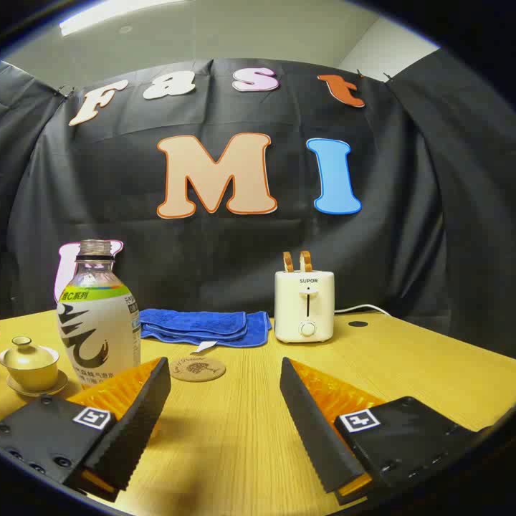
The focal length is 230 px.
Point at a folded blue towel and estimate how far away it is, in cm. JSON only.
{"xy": [202, 326], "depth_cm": 54.7}
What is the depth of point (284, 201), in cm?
65.7
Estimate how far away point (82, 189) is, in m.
0.75
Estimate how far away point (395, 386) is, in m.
0.21
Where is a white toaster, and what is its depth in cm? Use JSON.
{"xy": [304, 306], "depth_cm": 42.9}
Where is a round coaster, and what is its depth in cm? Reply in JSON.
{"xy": [198, 369], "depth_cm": 35.3}
